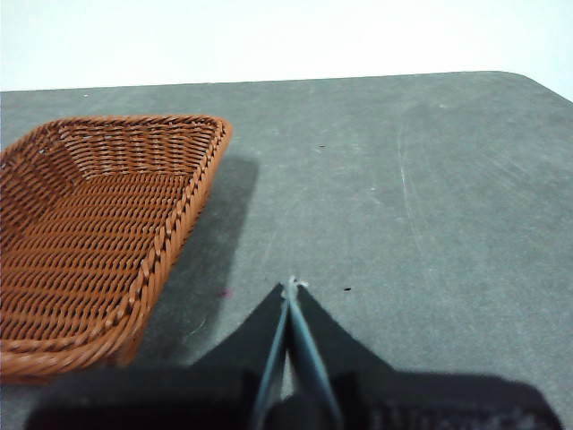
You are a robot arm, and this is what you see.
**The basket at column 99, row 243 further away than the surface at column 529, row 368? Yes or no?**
Yes.

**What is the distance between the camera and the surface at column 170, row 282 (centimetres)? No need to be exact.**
Looks like 30 cm.

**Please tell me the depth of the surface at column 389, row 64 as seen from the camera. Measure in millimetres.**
It's about 695 mm away.

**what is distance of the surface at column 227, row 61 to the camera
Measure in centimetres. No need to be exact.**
Estimated at 69 cm.

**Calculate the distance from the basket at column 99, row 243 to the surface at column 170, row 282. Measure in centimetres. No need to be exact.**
Straight line: 7 cm.

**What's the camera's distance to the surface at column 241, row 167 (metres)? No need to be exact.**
It's about 0.45 m away.

